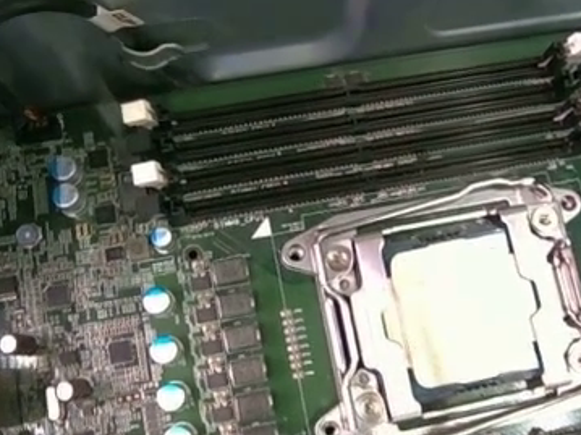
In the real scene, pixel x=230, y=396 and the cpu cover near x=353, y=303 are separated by 0.05 m, point to point.
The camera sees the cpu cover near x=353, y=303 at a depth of 0.20 m.
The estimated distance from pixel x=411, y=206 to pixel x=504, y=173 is 0.04 m.
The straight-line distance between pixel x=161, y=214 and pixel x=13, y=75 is 0.06 m.
